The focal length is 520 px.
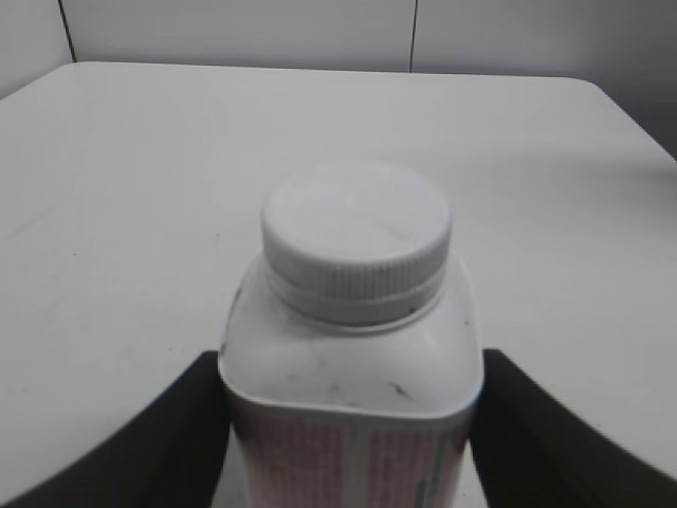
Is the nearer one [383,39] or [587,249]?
[587,249]

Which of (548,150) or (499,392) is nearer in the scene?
(499,392)

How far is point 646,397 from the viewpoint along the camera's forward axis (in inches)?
8.59

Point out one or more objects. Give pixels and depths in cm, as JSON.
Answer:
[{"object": "bottle", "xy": [349, 365], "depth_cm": 9.7}, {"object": "cap", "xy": [357, 238], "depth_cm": 9.3}]

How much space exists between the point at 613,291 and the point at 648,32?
0.411 m

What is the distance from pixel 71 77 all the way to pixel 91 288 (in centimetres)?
38.7

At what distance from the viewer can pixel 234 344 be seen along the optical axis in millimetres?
106

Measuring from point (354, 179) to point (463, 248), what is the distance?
0.209 m

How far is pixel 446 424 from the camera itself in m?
0.102

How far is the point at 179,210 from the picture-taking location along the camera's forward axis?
340 millimetres

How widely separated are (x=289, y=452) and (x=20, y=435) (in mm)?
151

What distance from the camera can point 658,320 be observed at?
257mm

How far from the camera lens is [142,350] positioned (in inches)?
9.34

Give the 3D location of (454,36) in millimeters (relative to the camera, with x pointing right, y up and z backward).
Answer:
(127, 220, -575)

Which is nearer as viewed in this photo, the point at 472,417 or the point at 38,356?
the point at 472,417

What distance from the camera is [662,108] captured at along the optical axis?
59.2 centimetres

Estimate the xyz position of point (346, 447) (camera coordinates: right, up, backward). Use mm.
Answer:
(1, -41, -101)

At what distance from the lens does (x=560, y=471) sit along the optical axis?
0.251 feet
